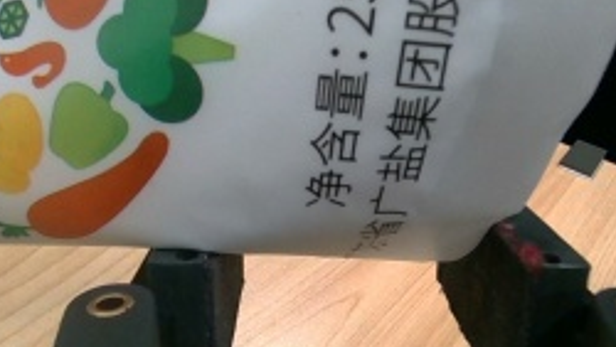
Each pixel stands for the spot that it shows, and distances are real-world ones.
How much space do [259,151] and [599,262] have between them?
262 mm

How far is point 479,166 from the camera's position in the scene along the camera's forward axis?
6.5 centimetres

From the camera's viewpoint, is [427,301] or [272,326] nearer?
[272,326]

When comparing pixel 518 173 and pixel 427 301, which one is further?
pixel 427 301

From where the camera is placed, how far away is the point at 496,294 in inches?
3.09

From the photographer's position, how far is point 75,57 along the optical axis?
2.23 inches

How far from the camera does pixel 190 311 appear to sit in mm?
68

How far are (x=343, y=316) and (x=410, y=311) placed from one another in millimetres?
29

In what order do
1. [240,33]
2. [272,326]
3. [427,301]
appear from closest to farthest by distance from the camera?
1. [240,33]
2. [272,326]
3. [427,301]

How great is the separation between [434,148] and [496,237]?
24 mm

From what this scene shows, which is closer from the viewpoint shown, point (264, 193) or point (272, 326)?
point (264, 193)

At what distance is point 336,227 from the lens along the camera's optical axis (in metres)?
0.067

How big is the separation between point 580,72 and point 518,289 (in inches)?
1.16

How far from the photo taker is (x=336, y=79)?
5.8 cm

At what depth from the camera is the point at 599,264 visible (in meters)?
0.267

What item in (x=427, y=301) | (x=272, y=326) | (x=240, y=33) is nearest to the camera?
(x=240, y=33)

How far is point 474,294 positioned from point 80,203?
0.060m

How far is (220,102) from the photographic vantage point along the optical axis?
2.30 inches

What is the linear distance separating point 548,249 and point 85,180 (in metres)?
0.061

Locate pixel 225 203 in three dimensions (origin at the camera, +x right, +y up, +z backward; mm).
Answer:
(-10, -4, -64)

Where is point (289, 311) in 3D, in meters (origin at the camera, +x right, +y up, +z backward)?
(-0.007, -0.055, -0.213)

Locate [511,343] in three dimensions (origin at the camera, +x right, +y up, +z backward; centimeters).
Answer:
(2.8, -2.4, -7.5)

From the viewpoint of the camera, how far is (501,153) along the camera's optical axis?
6.5cm
